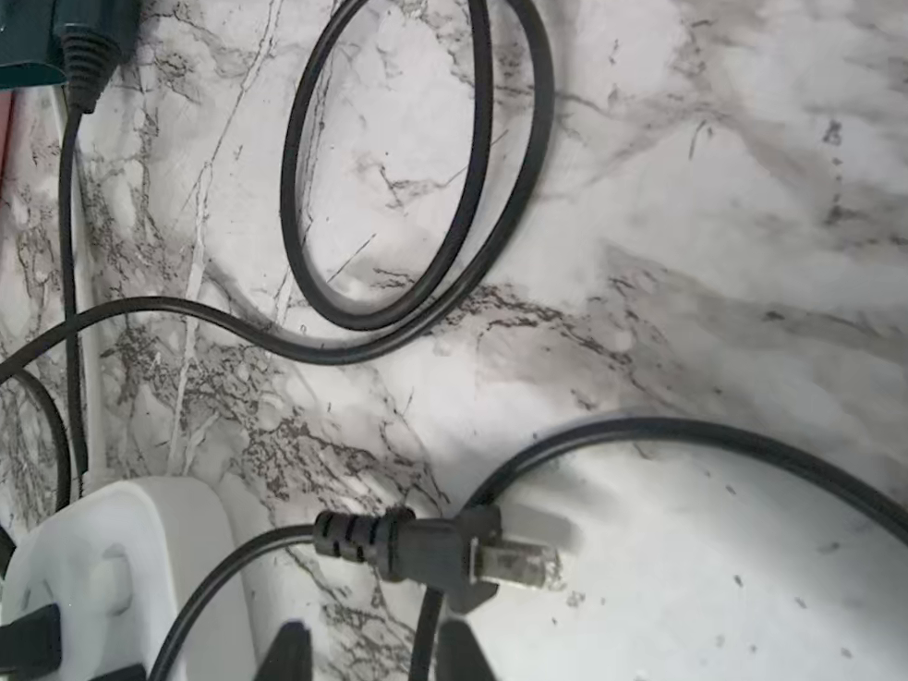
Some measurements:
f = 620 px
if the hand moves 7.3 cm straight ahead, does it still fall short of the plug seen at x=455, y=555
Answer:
No.
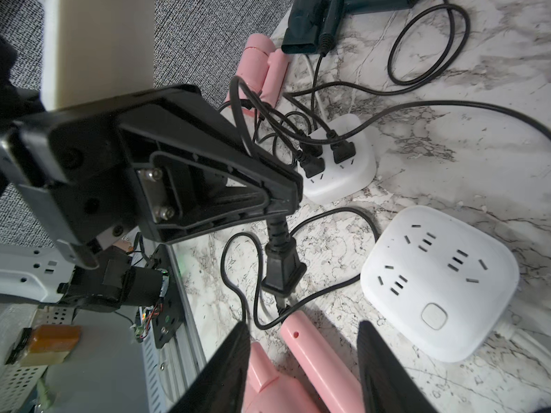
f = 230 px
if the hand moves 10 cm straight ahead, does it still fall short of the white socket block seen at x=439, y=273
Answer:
No.
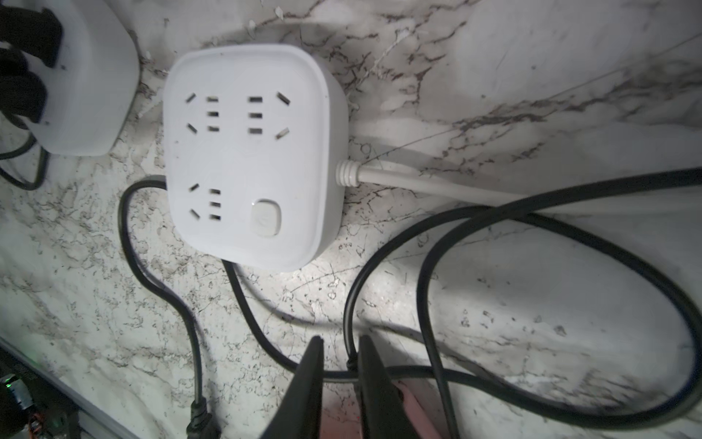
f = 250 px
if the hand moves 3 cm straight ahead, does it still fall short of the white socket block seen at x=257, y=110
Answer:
Yes.
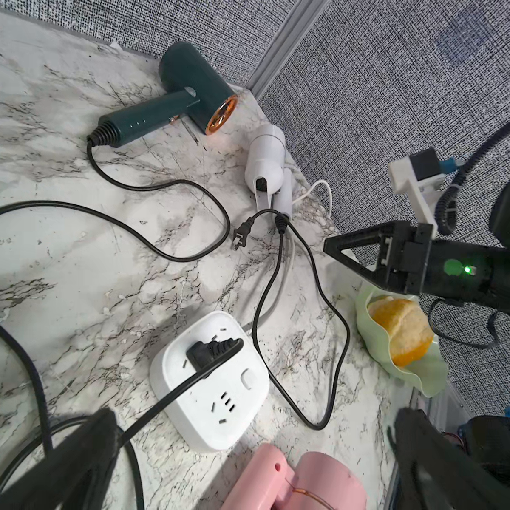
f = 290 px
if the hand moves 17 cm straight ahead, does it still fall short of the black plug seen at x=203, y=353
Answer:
No.
